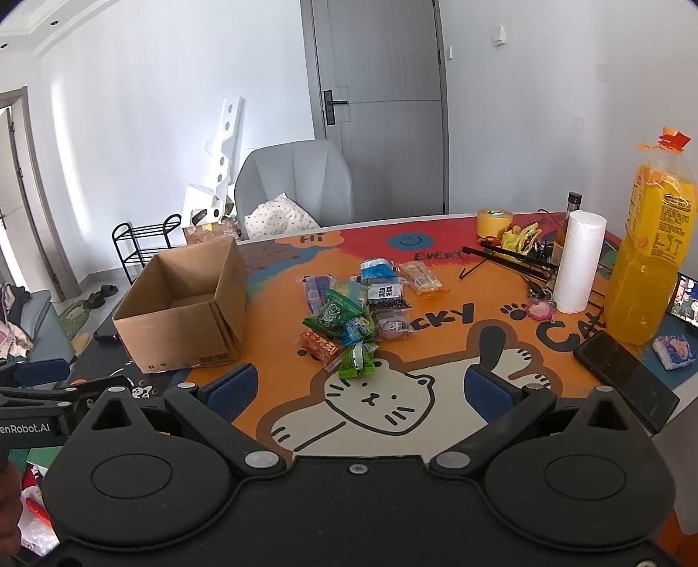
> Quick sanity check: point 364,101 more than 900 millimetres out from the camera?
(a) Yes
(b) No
(a) Yes
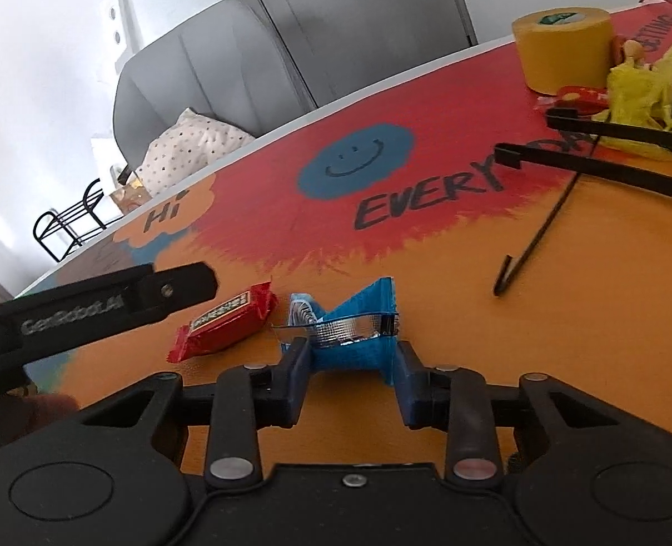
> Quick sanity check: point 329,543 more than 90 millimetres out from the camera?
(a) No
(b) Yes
(a) No
